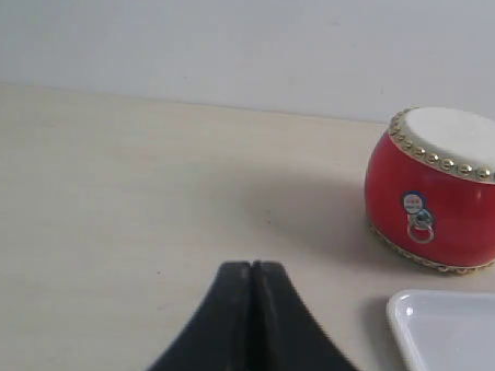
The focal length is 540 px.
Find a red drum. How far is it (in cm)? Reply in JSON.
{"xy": [451, 181], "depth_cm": 44.2}
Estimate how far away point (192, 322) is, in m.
0.089
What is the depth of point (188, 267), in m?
0.446
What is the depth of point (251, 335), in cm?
9.7
